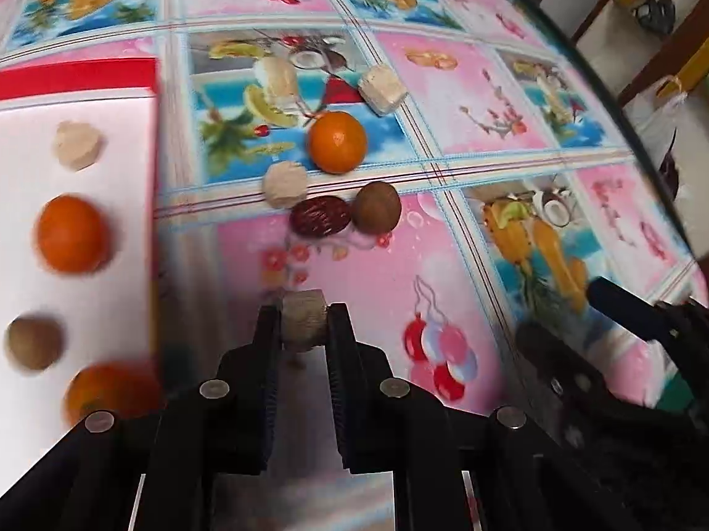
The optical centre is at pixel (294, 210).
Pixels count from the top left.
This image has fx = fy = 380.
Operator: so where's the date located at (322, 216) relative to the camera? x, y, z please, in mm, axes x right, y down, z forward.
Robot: 9, -1, 168
